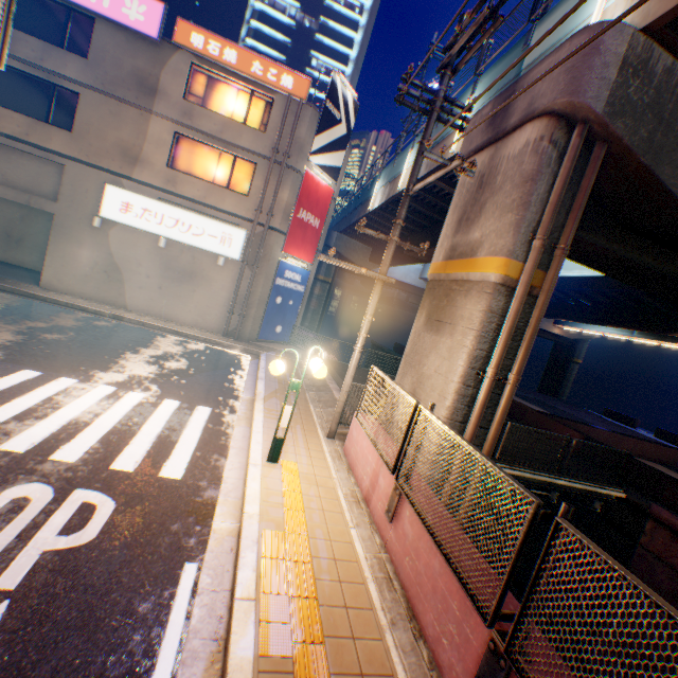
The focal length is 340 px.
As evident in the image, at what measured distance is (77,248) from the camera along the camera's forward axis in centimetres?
1515

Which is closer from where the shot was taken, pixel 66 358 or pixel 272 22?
pixel 66 358

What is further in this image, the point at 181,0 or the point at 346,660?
the point at 181,0

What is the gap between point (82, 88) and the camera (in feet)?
46.6

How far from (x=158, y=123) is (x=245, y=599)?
59.4ft

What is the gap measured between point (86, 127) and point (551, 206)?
18.1m

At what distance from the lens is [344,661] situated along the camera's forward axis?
3299mm

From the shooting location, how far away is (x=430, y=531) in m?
3.87

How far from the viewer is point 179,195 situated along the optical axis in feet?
51.2

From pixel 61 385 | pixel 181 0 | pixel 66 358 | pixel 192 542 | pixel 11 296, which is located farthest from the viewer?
pixel 181 0

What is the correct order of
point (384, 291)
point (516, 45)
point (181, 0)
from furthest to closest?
point (384, 291)
point (181, 0)
point (516, 45)

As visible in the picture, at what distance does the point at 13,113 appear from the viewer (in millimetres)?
13898

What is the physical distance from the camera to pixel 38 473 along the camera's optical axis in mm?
4746

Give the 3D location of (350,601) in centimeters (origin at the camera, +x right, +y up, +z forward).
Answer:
(13, -308, 399)

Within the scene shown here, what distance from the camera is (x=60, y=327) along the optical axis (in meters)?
11.1

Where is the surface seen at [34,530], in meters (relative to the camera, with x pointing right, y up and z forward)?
(-3.49, -2.19, 3.89)

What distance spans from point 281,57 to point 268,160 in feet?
114

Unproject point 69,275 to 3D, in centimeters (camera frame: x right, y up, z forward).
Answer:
(-1213, 284, 1526)

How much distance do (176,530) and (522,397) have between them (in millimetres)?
29954

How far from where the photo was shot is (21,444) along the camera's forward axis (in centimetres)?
520

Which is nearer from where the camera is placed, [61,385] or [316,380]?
[61,385]

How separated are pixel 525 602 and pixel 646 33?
8.95 m

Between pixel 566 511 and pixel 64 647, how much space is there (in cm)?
435
